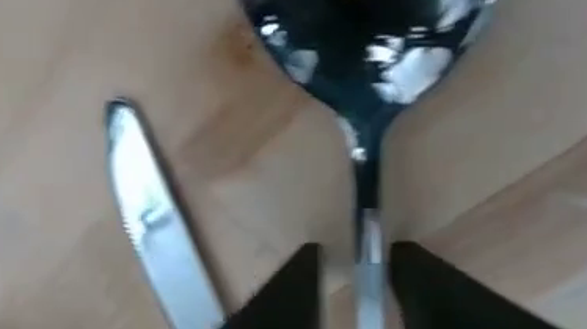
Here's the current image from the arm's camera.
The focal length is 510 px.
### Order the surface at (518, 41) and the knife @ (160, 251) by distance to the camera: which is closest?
surface at (518, 41)

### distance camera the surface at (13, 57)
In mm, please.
94

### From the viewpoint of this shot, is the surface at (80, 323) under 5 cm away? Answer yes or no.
No.

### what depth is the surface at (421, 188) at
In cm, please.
8.8

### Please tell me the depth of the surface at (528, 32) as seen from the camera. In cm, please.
7.4

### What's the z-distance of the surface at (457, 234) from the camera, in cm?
9.2

